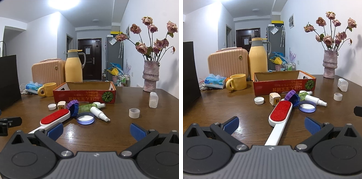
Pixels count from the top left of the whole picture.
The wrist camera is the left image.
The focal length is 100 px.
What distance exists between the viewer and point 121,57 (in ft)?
10.135

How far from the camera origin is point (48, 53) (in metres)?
2.902

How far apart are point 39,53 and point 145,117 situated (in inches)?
135.42

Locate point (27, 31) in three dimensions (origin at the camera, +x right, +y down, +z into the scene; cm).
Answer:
(-225.8, -214.2, 277.8)

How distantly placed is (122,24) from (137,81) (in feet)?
7.940

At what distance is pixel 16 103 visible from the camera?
555mm

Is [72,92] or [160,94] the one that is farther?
[160,94]

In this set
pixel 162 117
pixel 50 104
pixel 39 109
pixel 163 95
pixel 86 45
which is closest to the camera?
pixel 162 117

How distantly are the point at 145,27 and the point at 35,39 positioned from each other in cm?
321.0

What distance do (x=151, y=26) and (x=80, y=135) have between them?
26.57 inches

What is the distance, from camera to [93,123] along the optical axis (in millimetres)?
350

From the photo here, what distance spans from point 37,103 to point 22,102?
5.21 inches

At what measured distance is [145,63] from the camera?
0.684 metres

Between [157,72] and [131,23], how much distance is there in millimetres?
1839

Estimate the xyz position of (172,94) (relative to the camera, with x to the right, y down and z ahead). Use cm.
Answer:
(66.7, 2.3, 63.4)

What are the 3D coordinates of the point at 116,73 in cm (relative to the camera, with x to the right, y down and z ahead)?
(75.3, -45.3, 275.1)

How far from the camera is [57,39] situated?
281.1 cm

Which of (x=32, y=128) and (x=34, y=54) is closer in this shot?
(x=32, y=128)

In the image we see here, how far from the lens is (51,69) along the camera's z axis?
30.54 inches

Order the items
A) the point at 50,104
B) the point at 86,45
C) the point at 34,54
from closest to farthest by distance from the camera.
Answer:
the point at 50,104
the point at 34,54
the point at 86,45

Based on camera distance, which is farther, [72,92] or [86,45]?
[86,45]

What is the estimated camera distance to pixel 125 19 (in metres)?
2.267

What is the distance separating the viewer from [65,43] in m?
3.422
